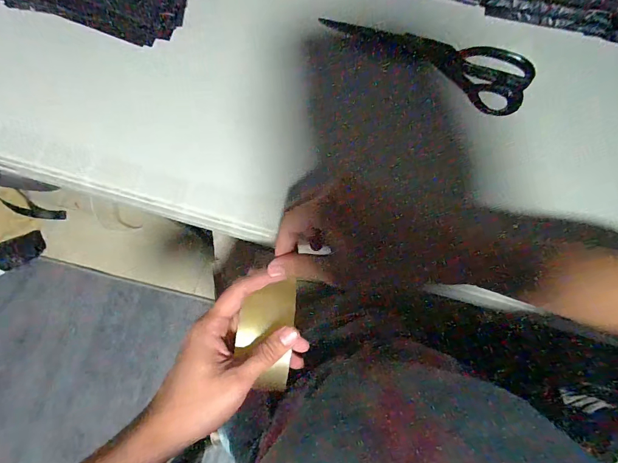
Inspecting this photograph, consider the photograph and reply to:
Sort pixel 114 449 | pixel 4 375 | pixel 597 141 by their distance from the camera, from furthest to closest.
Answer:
pixel 4 375 → pixel 597 141 → pixel 114 449

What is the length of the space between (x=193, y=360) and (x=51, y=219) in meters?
1.100

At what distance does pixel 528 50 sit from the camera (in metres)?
0.542

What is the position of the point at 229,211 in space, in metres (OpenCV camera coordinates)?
(-0.081, -0.020, 0.344)

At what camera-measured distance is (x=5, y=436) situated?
958 mm

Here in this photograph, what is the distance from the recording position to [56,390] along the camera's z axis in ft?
3.251

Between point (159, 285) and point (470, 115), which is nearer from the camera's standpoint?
point (470, 115)

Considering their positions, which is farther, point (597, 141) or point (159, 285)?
point (159, 285)

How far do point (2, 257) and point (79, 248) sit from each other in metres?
0.216

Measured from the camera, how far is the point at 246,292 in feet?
0.939

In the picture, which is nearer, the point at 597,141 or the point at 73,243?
the point at 597,141

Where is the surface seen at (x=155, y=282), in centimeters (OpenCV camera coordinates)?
(-47.0, 15.6, 104.1)

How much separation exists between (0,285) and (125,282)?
0.376m

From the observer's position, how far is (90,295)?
1.032 meters

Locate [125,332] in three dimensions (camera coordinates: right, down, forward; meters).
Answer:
(-0.554, 0.306, 1.026)

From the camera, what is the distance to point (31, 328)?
1010 mm

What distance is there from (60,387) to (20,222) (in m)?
0.522

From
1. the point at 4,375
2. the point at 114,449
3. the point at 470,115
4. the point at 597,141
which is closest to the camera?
the point at 114,449

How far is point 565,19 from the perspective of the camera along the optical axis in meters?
0.384

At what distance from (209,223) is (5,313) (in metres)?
1.079

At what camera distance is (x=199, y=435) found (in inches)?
9.76

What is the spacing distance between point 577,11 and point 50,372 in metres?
1.384

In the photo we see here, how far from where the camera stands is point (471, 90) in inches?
14.54
